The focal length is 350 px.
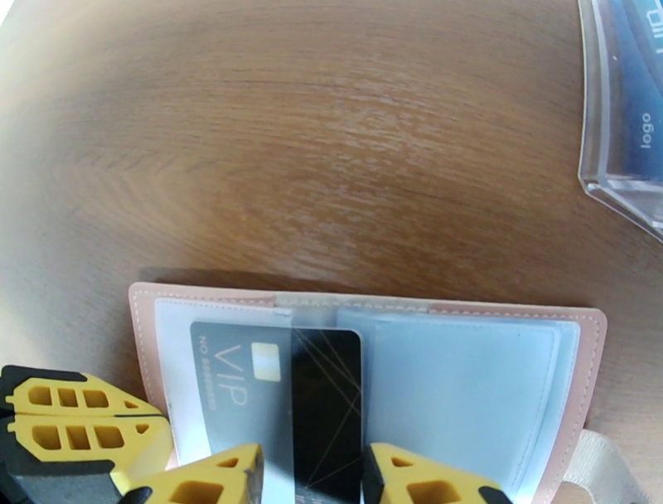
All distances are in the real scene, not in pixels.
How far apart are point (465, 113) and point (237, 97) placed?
0.073 meters

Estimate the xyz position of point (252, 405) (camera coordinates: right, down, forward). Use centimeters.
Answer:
(-2.3, 4.1, 10.2)

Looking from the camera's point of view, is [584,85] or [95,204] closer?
[584,85]

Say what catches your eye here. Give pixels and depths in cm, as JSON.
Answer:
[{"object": "small pink stitched folding wallet", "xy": [590, 347], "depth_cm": 8.3}]

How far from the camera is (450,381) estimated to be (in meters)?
0.092

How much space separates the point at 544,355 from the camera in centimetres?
8.6

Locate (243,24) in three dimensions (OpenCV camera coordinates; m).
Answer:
(-0.030, -0.091, 0.099)

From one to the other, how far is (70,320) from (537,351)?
19.5 cm

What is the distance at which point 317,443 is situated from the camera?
98 mm

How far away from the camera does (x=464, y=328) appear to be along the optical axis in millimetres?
92

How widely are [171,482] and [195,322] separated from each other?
55mm

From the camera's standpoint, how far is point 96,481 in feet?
0.211

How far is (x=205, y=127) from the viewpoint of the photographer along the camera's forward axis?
0.349ft

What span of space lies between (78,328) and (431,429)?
0.519ft

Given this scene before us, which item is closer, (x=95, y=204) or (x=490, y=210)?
(x=490, y=210)

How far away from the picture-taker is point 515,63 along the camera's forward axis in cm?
8.0

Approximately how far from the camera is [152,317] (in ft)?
0.376
